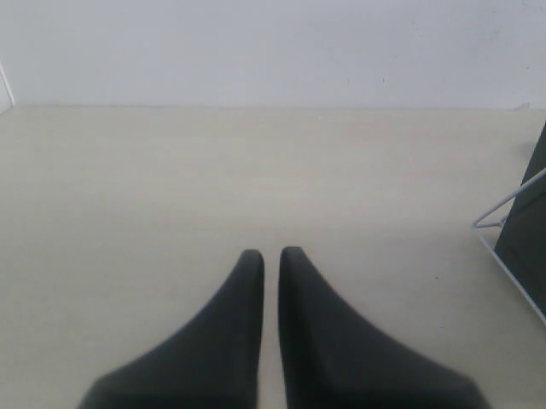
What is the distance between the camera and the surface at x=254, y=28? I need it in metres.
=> 0.619 m
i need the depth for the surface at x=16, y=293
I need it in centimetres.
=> 36.7 cm
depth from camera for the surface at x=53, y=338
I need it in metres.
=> 0.329 m
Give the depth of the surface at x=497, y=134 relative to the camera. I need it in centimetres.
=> 60.4 cm
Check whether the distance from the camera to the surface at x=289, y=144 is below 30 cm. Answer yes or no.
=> no
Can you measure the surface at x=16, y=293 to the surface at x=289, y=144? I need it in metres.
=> 0.359 m
